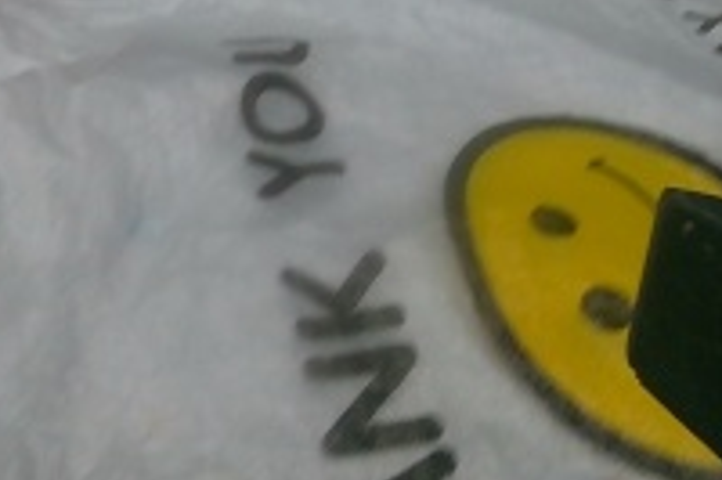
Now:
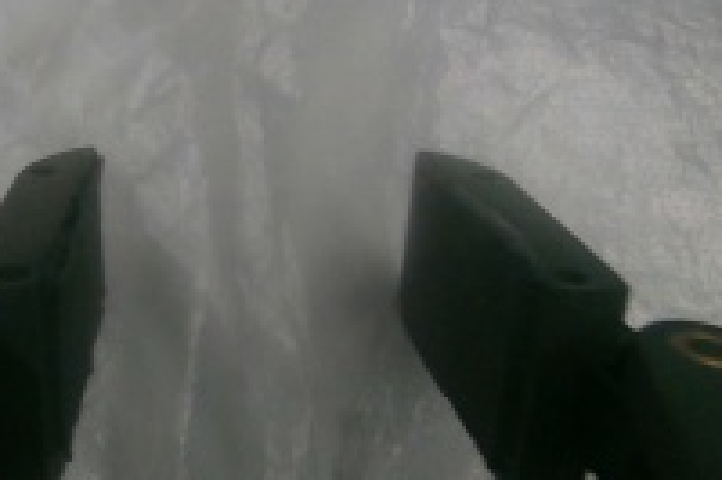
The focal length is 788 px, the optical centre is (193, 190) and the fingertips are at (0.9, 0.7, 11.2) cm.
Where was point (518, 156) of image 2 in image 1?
[127, 361]
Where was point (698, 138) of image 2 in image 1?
[234, 323]
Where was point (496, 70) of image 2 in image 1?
[110, 310]
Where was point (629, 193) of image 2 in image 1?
[198, 367]
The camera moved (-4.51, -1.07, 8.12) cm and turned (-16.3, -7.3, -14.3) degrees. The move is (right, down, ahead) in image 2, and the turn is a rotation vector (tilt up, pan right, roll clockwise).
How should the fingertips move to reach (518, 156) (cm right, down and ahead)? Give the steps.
Same point in image 1: (127, 361)
Lens distortion: small
Corrected for the turn = (127, 361) rotated by (16.3, 7.3, 14.3) degrees = (216, 127)
Shift in x = 216 - 518 = -302 px
Pixels from centre = 216 - 193 = 23 px
Depth = (focal length * move right - pixels from centre * move ahead) / shift = (788 * (-4.51) - 23 * 8.12) / (-302) = (-3553.88 - 186.76) / (-302) = -3740.64 / (-302) = 12.4 cm
Right of the camera = (x - centre x) * depth / focal length = (518 - 193) * 12.4 / 788 = 5.1 cm
Down from the camera = (y - centre y) * depth / focal length = (156 - 190) * 12.4 / 788 = -0.5 cm
Offset = (right, down, depth) - fingertips = (5.1, -0.5, 12.4) - (0.9, 0.7, 11.2) = (4.2, -1.2, 1.2) cm
Would the fingertips close on that exact spot? maybe
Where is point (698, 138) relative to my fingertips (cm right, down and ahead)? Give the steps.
Same point in image 1: (234, 323)
Lens distortion: small
Corrected for the turn = (234, 323) rotated by (16.3, 7.3, 14.3) degrees = (328, 118)
Shift in x = 328 - 698 = -370 px
Pixels from centre = 328 - 193 = 135 px
Depth = (focal length * move right - pixels from centre * move ahead) / shift = (788 * (-4.51) - 135 * 8.12) / (-370) = (-3553.88 - 1096.2) / (-370) = -4650.08 / (-370) = 12.6 cm
Right of the camera = (x - centre x) * depth / focal length = (698 - 193) * 12.6 / 788 = 8.1 cm
Down from the camera = (y - centre y) * depth / focal length = (138 - 190) * 12.6 / 788 = -0.8 cm
Offset = (right, down, depth) - fingertips = (8.1, -0.8, 12.6) - (0.9, 0.7, 11.2) = (7.2, -1.5, 1.4) cm
Would the fingertips close on that exact spot? no
